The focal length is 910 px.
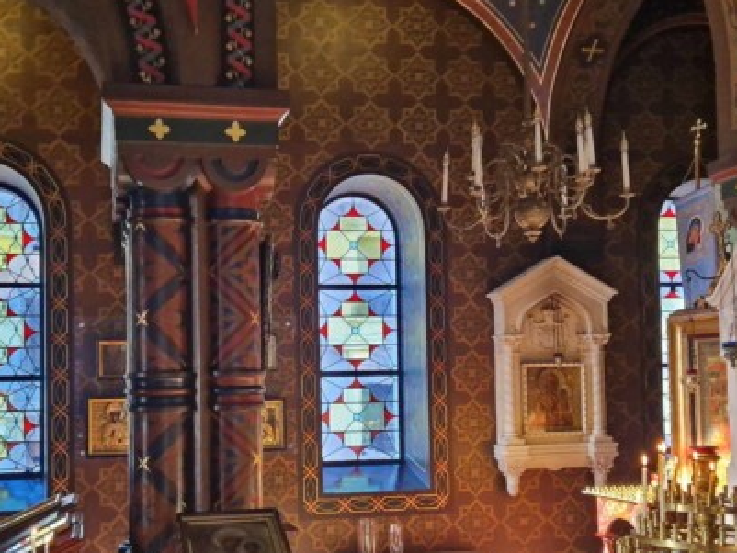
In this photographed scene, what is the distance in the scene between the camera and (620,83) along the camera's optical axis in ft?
33.1

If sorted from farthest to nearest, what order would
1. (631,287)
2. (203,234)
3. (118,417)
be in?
(631,287) → (118,417) → (203,234)

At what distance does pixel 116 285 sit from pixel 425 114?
359 cm

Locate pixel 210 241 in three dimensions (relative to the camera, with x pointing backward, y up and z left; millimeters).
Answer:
(-4703, 177, 826)

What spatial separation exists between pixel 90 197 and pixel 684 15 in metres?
6.22

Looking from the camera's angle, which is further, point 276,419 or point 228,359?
point 276,419

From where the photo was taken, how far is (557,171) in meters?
5.93

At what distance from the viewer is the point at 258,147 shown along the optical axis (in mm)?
4714

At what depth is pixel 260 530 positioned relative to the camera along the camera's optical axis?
161 inches

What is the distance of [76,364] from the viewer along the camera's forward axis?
825 cm

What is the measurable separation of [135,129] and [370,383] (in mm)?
5291

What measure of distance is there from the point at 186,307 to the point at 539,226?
225 cm

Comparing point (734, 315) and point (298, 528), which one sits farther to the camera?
point (298, 528)

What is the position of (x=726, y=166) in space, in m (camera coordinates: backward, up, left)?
(-6.51, 0.73, -2.42)

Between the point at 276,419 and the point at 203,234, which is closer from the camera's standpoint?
the point at 203,234

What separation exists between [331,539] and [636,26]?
6.02 meters

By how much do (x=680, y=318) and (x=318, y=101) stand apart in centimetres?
430

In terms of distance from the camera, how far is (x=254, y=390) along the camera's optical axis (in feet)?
15.0

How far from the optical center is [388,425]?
938cm

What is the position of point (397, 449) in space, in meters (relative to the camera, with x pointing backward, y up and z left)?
(-9.40, -1.81, -0.30)

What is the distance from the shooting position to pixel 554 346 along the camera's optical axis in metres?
9.32

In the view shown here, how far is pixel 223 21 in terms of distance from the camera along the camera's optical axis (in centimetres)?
483

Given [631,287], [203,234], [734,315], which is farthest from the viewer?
[631,287]
